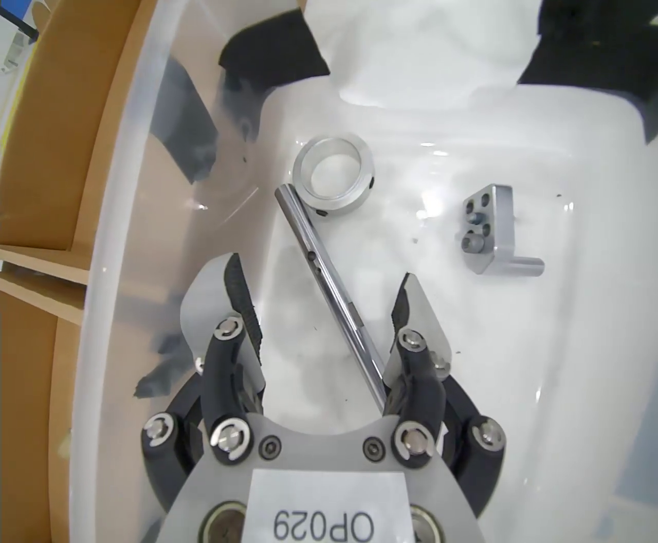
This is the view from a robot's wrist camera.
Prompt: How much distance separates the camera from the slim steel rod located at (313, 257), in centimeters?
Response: 14.9 cm

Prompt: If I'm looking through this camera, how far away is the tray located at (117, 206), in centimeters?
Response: 8.4 cm

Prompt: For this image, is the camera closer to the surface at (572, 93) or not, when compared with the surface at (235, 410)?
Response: No

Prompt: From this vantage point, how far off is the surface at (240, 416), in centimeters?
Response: 6.3 cm

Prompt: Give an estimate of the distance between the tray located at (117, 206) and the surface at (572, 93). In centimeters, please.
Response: 23.3 cm

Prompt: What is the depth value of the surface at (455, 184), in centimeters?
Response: 13.7 cm

